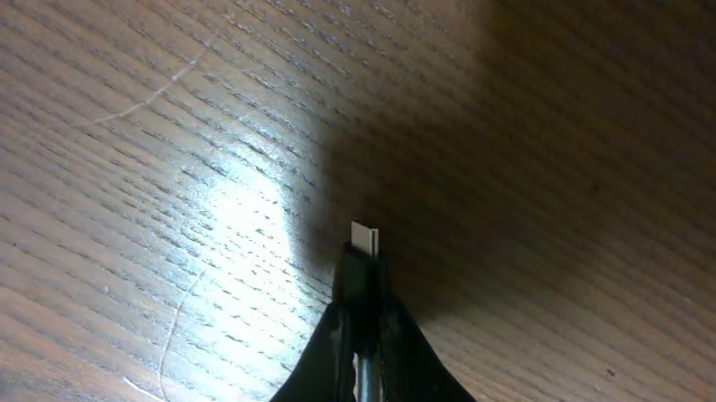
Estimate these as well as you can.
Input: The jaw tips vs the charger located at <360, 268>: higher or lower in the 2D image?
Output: lower
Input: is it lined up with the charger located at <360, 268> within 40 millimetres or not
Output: yes
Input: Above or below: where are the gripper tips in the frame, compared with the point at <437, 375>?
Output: above
